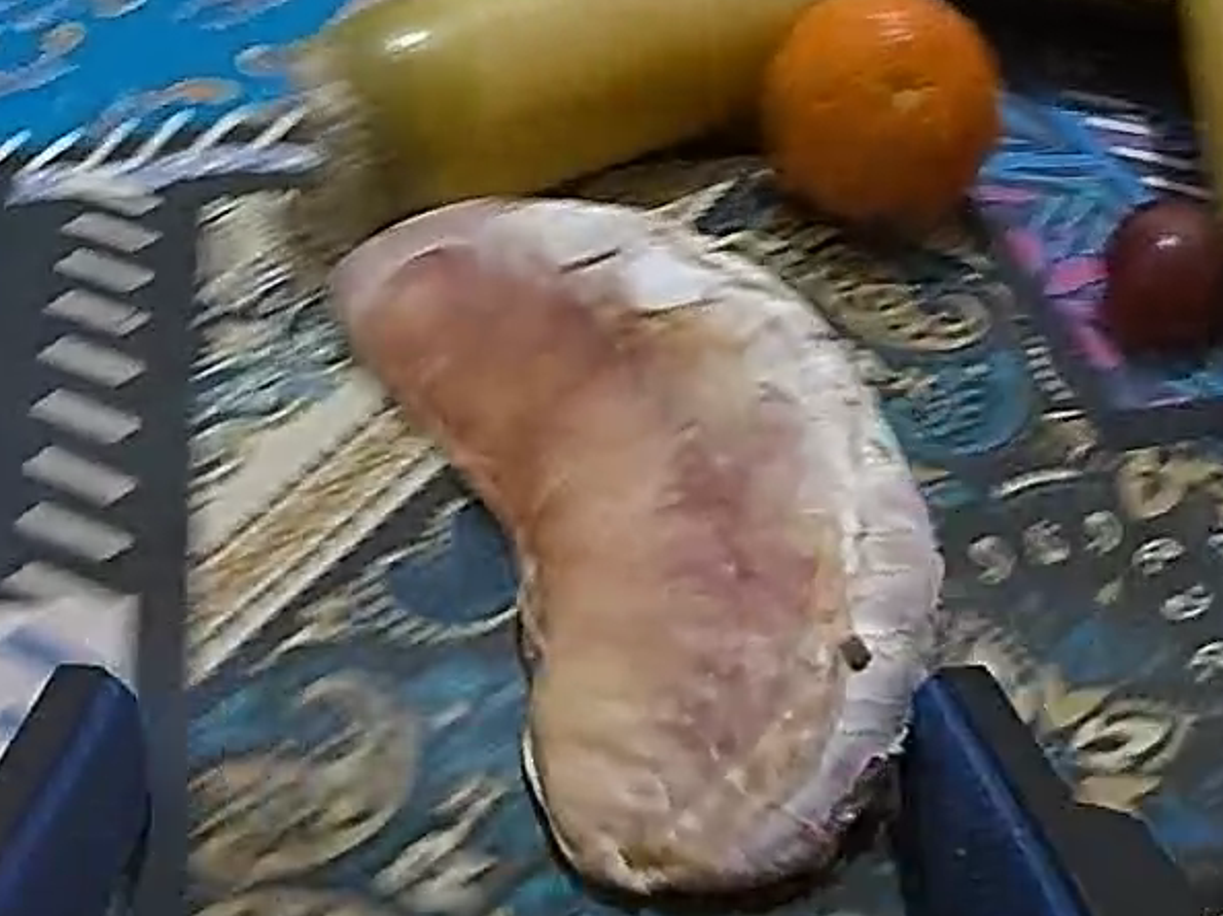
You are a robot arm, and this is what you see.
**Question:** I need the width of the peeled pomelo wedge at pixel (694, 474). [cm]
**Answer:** approx. 4 cm

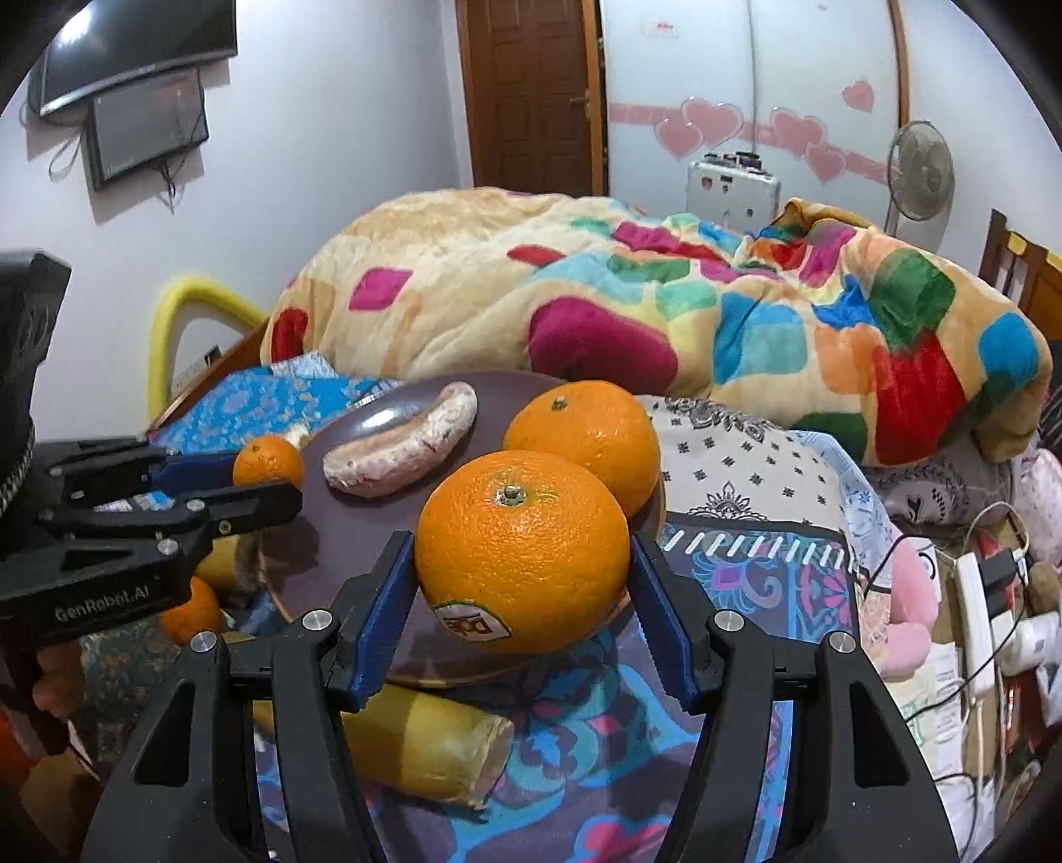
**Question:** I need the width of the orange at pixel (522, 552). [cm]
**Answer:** approx. 6 cm

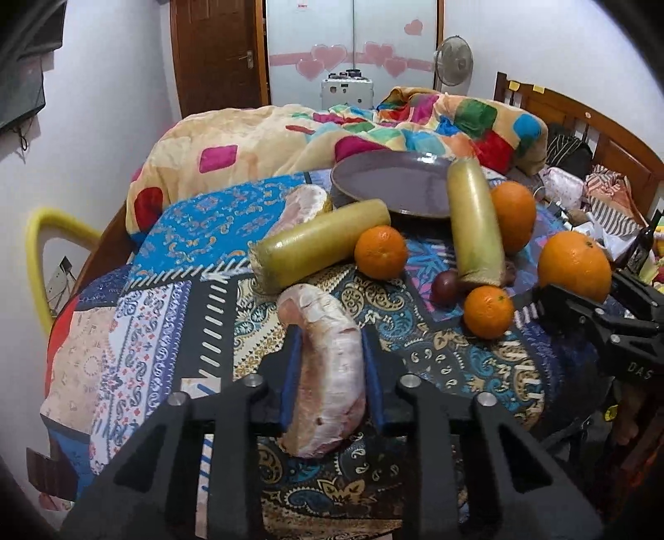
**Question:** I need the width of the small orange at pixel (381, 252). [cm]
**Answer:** approx. 3 cm

